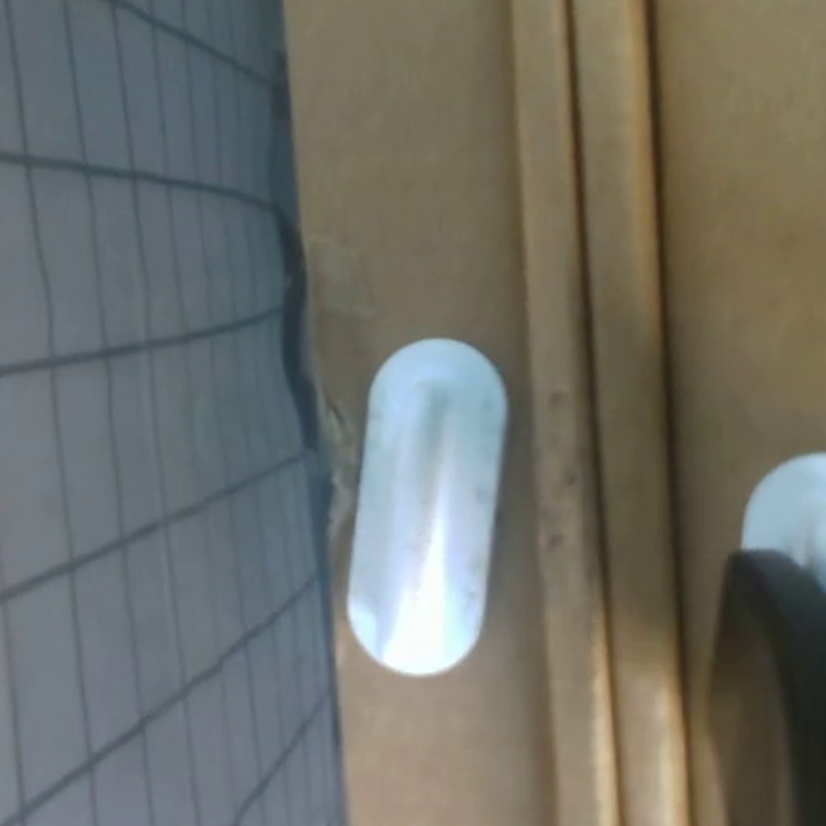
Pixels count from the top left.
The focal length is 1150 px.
- the free handle near <432, 504> depth from viewpoint: 132 mm
- length estimate for the free handle near <432, 504>: 40 mm
- lens-to-gripped handle near <821, 512> distance: 122 mm
- grip width for the free handle near <432, 504>: 16 mm
